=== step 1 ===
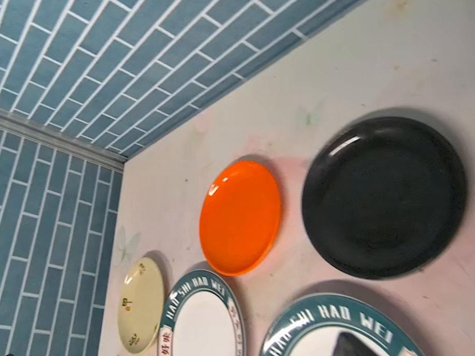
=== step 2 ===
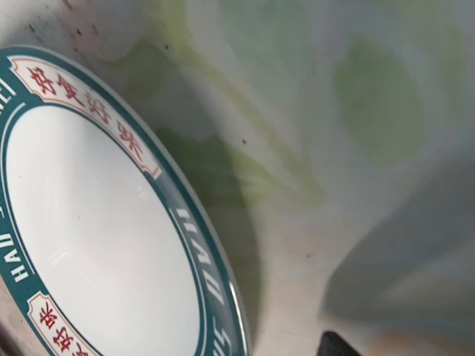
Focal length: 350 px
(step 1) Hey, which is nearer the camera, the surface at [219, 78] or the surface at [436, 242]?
The surface at [436, 242]

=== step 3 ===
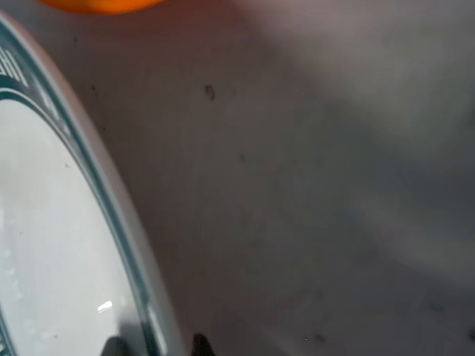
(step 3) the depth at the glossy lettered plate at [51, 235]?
11.7 cm

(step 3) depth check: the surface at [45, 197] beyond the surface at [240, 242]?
Yes

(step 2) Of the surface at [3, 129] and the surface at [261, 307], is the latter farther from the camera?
No

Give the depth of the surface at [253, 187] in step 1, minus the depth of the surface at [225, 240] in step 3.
42.8 cm

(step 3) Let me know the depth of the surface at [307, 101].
6.8 cm

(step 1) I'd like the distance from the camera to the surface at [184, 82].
63.6 cm

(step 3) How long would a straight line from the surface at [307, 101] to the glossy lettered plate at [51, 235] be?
9.9 cm

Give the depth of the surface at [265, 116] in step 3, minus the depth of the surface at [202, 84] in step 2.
-3.1 cm

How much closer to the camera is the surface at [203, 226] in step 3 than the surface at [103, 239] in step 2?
6.7 cm

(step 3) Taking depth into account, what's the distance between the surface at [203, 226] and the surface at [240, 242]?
1.0 cm

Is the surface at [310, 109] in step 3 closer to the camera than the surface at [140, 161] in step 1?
Yes

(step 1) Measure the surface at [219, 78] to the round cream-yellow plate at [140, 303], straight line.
40.9 cm

